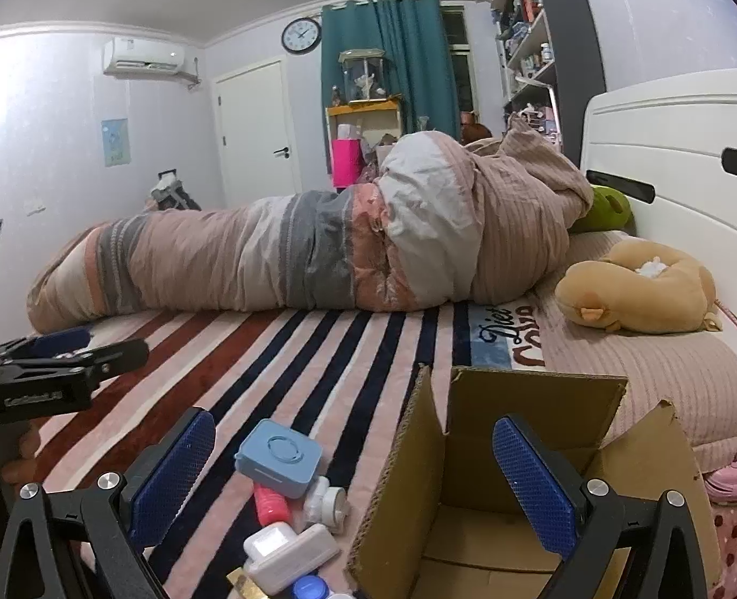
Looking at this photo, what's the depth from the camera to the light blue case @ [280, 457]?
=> I'd say 306 mm.
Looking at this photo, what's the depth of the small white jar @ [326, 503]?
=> I'd say 264 mm.
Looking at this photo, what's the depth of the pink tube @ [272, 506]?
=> I'd say 269 mm.
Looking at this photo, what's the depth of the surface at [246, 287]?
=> I'd say 674 mm.
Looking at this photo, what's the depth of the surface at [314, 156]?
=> I'd say 2994 mm.
